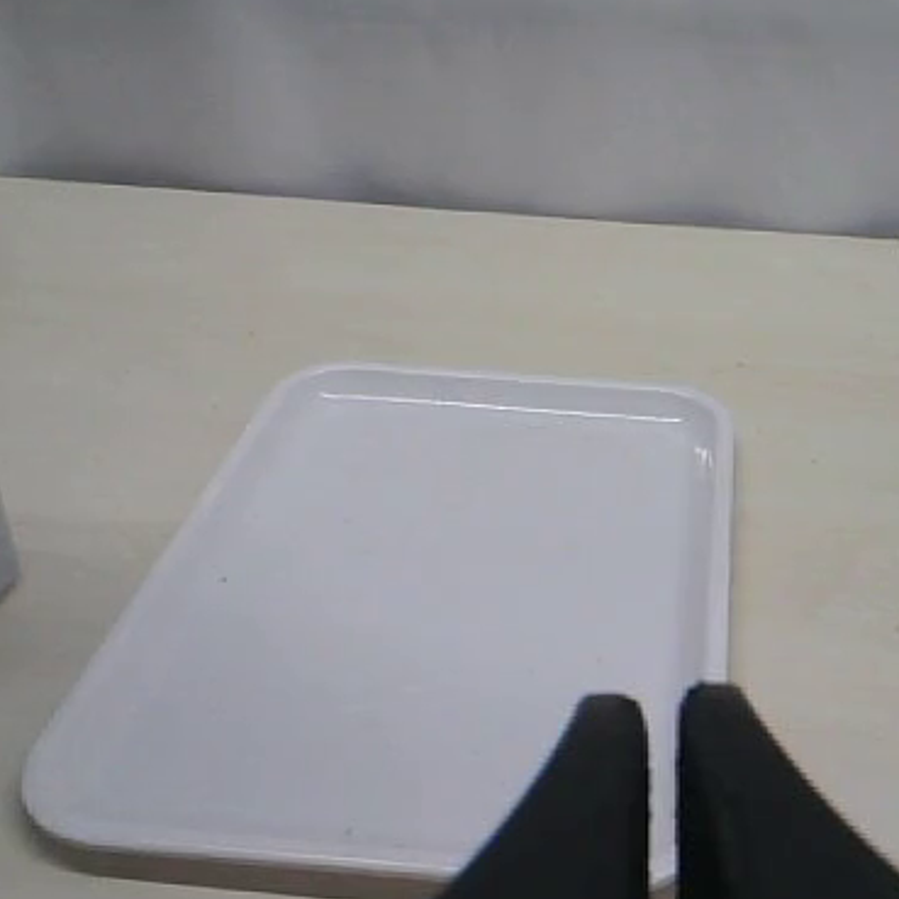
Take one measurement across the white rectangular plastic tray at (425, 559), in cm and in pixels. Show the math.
True size ≈ 19.8 cm
Edge pixels: (132, 602), (725, 646)
Size in pixels = √((725 - 132)² + (646 - 602)²) = 595 px
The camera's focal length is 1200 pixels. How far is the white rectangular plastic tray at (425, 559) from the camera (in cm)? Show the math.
Distance from the camera = focal length · true size / size in pixels = 1200 · 19.8 / 595 = 39.9 cm
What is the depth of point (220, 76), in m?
0.69
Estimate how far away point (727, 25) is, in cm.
65.0
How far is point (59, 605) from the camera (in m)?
0.42
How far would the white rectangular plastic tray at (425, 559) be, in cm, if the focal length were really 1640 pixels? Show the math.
Distance from the camera = focal length · true size / size in pixels = 1640 · 19.8 / 595 = 54.6 cm
